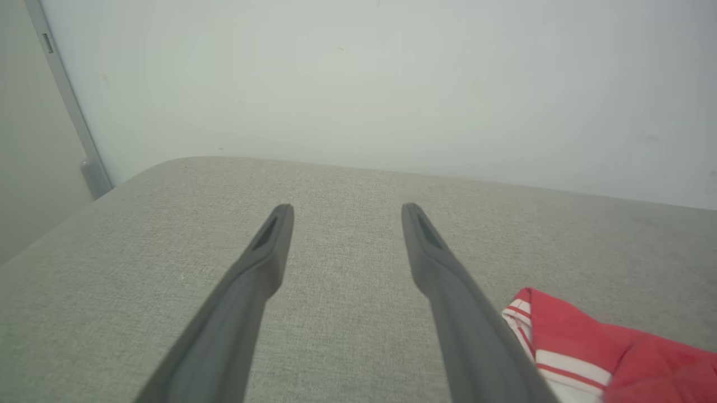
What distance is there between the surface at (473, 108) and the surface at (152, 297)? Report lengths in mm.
556 mm
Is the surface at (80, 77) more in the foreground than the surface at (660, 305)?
no
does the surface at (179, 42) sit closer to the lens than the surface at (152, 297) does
no
